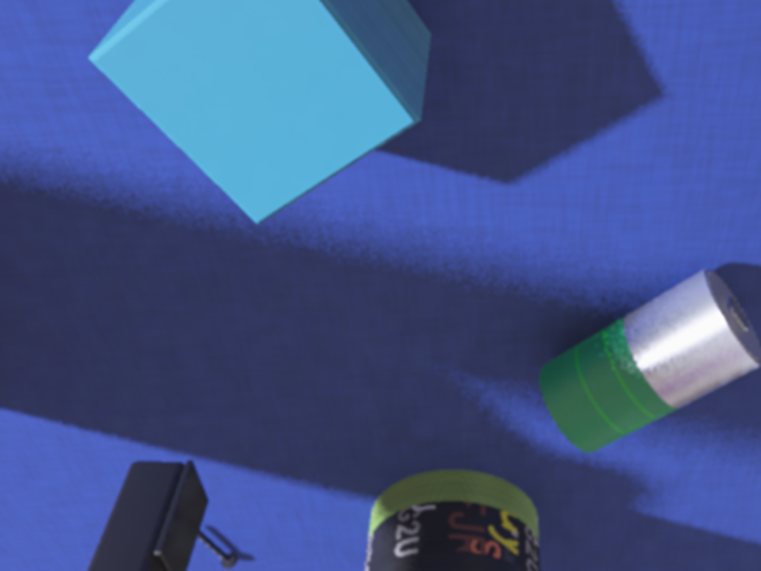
Q1. How big is the sideways gap from the hand to the block at (271, 80), and which way? Answer in metres. Number only. Positive means left.
A1. +0.05

Q2. how far till the fingertips are even with the battery at (651, 362)
Answer in metres. Number only.
A2. 0.10

Q3. Determine whether the surface at (439, 532) or the bolt at (227, 558) is closer to the gripper's fingertip.
A3. surface at (439, 532)

Q4. How much more forward travel do the fingers need to be level with the block at (271, 80)? Answer in metres. Number only.
A4. 0.08

Q5. With respect to the gripper, is the battery at (651, 362) located on the left or on the right?
A5. right

